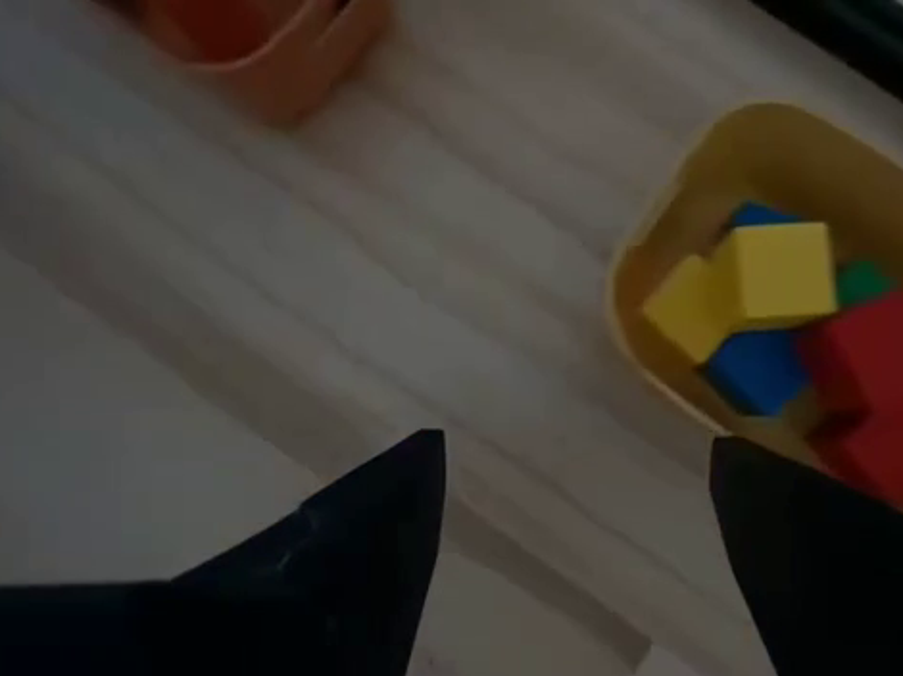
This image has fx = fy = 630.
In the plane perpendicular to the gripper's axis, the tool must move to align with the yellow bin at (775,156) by 79 mm right and 42 mm up.
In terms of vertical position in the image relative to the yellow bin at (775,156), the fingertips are further down.
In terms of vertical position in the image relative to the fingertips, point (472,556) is further down.
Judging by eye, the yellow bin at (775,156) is 226 mm from the camera.
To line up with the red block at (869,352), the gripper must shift right.
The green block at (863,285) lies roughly 168 mm from the fingertips.
